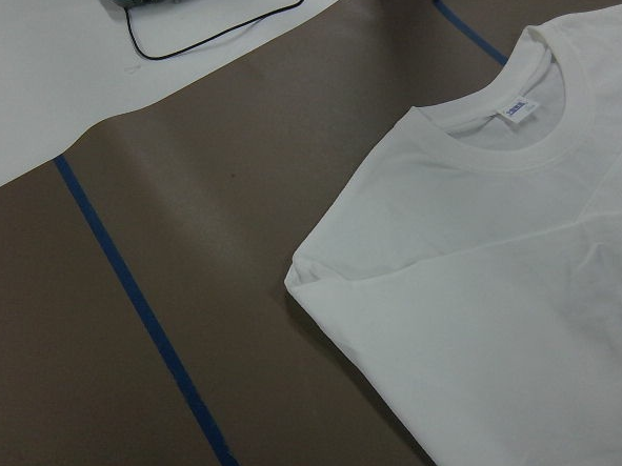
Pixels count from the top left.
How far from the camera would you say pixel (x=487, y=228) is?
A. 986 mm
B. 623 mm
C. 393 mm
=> C
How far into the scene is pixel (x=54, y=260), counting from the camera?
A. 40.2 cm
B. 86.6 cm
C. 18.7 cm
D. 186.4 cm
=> A
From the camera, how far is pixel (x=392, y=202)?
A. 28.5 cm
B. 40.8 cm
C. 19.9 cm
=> B
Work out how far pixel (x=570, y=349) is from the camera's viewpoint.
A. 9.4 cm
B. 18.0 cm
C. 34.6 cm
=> C
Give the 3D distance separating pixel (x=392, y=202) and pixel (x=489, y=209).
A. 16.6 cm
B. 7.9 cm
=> B
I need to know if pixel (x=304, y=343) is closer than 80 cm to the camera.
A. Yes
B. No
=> A
